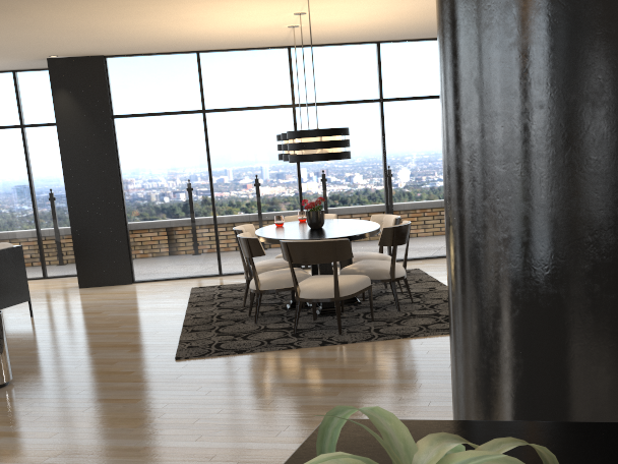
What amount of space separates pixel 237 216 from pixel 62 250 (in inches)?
107

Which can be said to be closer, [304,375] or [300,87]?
[304,375]

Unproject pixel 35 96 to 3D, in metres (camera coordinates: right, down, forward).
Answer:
(-3.59, -1.74, 12.42)

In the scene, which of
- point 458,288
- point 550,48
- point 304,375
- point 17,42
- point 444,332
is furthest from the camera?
point 17,42

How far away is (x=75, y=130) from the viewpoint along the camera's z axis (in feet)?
36.8

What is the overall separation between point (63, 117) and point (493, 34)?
9.49 metres

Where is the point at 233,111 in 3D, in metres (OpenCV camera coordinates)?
(-0.92, -1.46, 11.46)

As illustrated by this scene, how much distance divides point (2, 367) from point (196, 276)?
5.13 metres

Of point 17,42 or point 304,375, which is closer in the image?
point 304,375

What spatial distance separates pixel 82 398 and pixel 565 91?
454 cm

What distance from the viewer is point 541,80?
92.7 inches

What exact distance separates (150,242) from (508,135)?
9.48m

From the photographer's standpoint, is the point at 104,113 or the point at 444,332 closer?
the point at 444,332

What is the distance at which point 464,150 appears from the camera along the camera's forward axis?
8.09ft

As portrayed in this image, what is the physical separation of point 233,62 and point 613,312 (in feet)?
30.9

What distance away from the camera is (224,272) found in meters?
11.6

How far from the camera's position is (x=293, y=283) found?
7.55m

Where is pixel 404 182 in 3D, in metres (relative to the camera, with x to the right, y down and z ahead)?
(1.22, -0.62, 11.68)

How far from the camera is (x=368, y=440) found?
58.2 inches

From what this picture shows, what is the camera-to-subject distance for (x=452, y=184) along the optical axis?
2524mm

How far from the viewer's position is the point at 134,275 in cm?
1154

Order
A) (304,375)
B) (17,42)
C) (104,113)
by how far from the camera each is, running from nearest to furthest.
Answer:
(304,375), (17,42), (104,113)

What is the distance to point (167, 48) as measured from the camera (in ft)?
35.7
